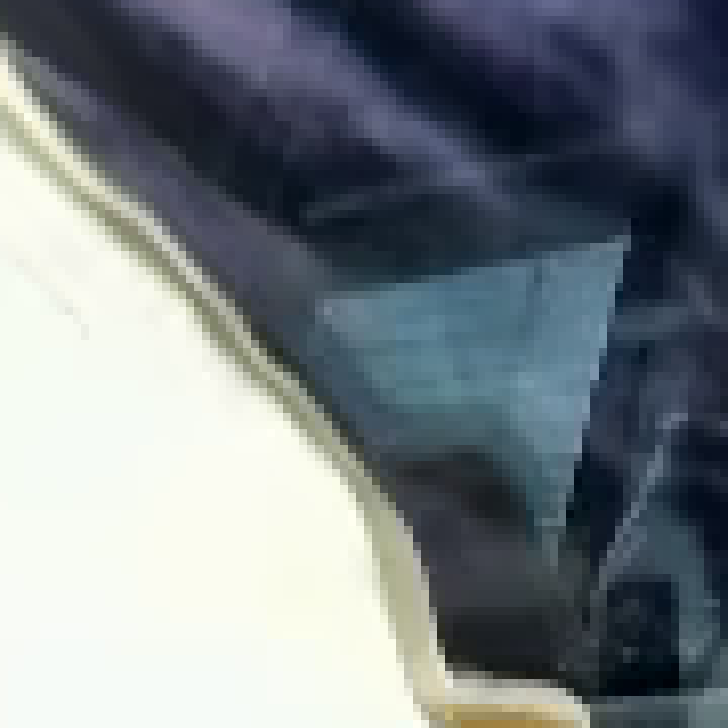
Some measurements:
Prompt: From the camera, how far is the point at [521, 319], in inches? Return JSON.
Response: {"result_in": 7.9}

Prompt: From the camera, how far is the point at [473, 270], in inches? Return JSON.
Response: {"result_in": 7.7}

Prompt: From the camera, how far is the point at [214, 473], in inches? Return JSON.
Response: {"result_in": 9.2}

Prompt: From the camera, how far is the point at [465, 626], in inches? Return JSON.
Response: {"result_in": 9.7}

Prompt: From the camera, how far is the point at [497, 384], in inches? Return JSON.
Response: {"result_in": 8.2}

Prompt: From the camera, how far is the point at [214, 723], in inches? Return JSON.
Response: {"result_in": 11.0}

